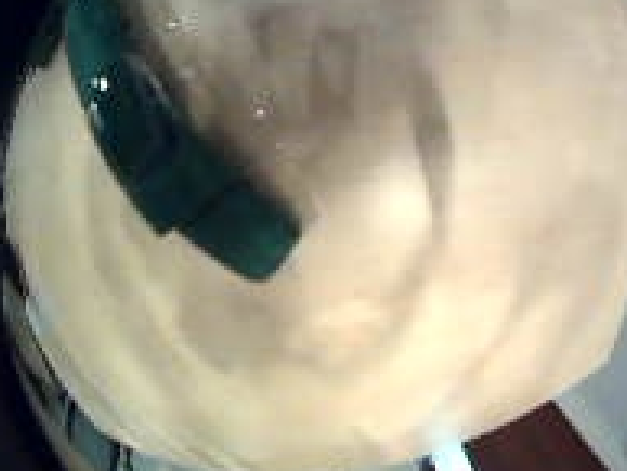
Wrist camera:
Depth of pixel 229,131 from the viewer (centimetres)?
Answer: 11.1 centimetres.
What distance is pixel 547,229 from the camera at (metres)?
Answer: 0.099 metres.
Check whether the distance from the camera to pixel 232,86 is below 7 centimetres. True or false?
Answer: False.
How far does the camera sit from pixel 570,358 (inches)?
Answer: 5.4 inches.
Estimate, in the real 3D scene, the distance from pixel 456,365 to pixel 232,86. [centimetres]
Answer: 21.7 centimetres.
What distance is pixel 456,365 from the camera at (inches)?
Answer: 5.7 inches.
